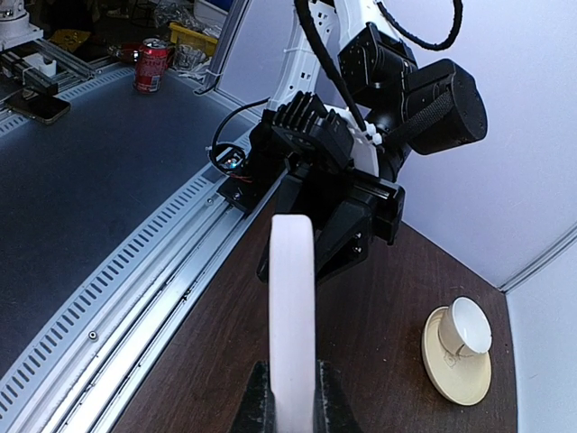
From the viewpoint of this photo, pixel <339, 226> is 20.1cm away.
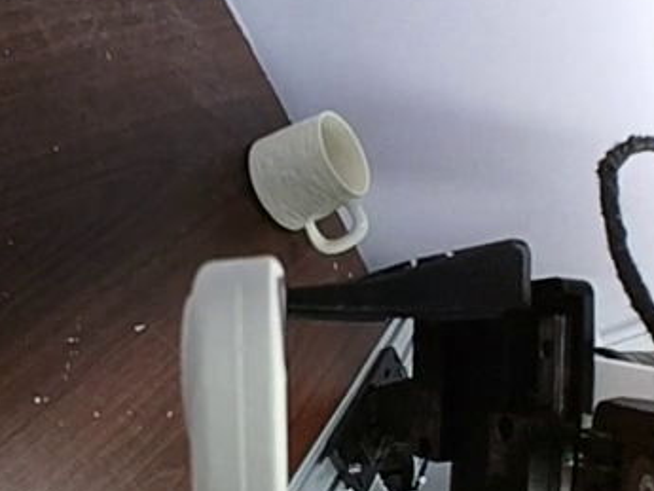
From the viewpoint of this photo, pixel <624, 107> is 65.6cm away.
